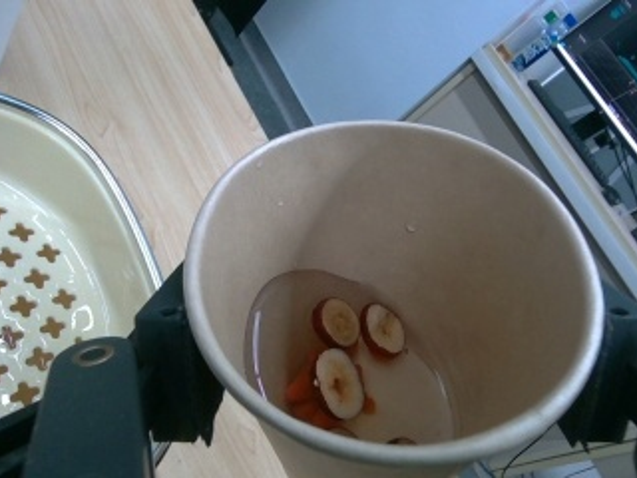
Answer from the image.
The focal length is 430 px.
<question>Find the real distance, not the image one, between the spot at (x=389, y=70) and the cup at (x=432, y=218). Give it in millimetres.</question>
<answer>1530 mm</answer>
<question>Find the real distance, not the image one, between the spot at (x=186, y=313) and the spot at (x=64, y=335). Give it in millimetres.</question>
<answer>101 mm</answer>
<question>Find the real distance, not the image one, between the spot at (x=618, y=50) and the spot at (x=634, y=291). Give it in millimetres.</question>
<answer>872 mm</answer>
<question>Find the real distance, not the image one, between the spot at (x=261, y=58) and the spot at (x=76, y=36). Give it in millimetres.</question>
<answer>1566 mm</answer>
